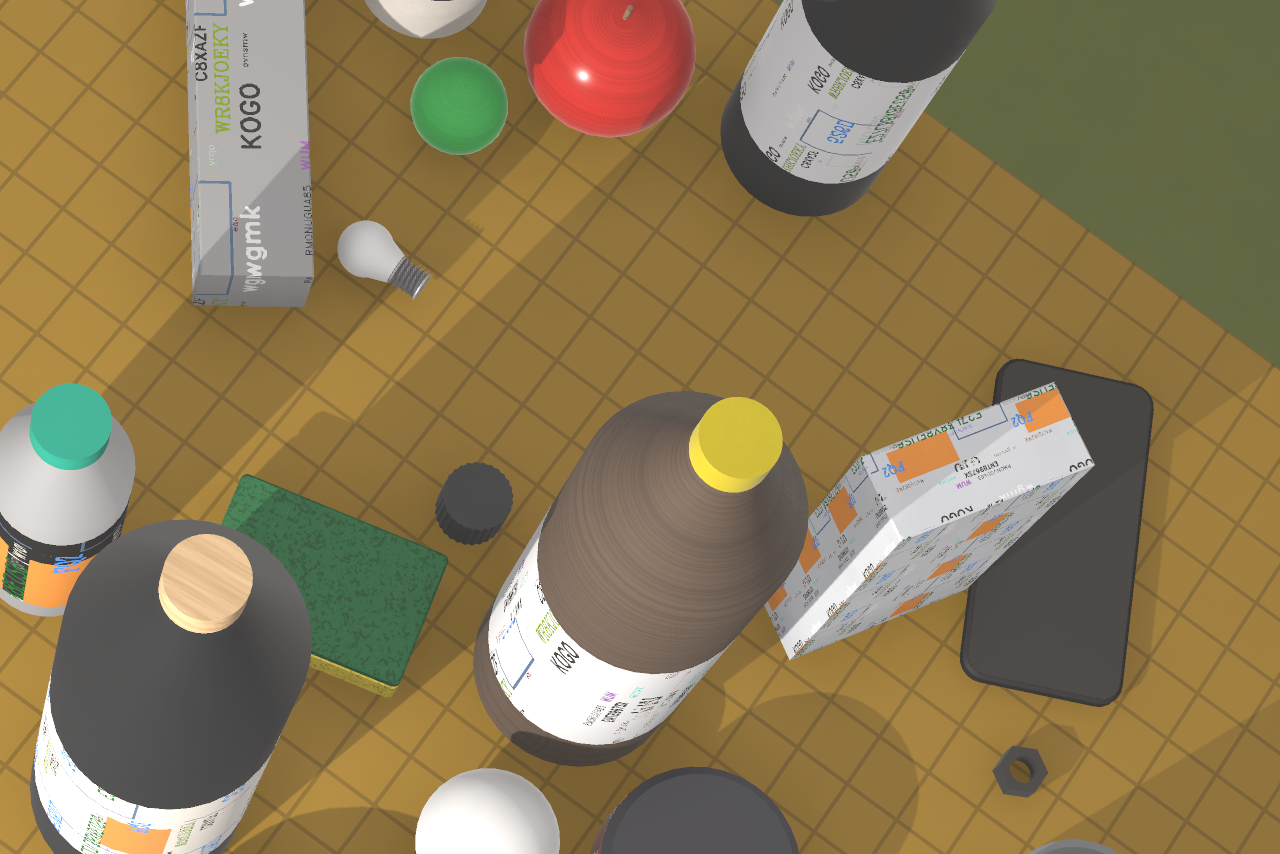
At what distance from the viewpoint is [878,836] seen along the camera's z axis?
156.4 cm

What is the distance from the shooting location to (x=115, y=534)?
1.454 m

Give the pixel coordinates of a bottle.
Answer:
(59,494)

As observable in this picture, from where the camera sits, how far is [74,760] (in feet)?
4.408

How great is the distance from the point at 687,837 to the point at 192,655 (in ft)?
1.090

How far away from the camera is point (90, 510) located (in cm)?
140.4

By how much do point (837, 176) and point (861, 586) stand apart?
0.217 meters

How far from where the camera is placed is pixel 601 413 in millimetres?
1599

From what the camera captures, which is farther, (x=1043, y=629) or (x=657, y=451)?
(x=1043, y=629)

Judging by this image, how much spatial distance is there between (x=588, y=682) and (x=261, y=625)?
0.208m

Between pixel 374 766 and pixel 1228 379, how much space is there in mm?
434

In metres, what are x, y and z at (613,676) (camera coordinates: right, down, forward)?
(-0.010, 0.096, 1.412)

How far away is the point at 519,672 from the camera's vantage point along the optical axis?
147.7 centimetres

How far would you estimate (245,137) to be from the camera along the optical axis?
1.565 meters

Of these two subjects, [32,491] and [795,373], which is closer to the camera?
[32,491]

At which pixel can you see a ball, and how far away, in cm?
(459, 105), 158.7 cm

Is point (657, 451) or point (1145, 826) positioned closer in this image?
point (657, 451)

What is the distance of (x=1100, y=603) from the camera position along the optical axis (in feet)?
5.281

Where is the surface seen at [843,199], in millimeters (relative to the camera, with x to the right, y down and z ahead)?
(91, -102, 1638)
